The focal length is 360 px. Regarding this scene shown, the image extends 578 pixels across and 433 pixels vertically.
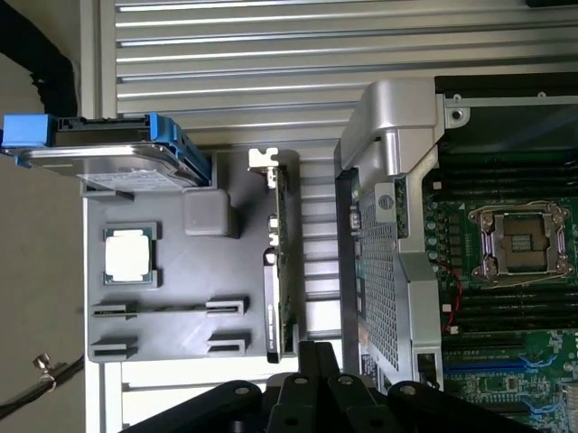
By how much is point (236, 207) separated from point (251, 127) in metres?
0.088

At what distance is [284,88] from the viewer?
0.379 meters

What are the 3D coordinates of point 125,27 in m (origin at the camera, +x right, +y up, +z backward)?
(-0.178, 0.212, -0.385)

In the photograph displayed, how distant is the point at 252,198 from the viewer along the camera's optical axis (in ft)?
1.191

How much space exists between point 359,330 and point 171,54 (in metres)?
0.347

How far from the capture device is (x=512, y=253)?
0.345 metres

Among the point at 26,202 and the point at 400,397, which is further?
the point at 26,202

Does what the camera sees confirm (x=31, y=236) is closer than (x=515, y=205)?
No

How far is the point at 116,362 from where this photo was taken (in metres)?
0.328

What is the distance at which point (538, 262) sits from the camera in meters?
0.344

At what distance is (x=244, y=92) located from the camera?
0.378m

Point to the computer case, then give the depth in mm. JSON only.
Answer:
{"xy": [380, 271], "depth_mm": 258}

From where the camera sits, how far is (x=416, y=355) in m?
0.194

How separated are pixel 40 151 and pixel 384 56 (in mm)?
335

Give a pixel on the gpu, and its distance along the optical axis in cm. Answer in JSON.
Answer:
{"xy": [278, 271], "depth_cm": 28.0}

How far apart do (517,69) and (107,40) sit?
44.6 cm

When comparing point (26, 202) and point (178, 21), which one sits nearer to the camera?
point (178, 21)

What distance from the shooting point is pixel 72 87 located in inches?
48.26

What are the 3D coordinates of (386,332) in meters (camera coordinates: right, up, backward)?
(0.068, -0.077, -0.244)
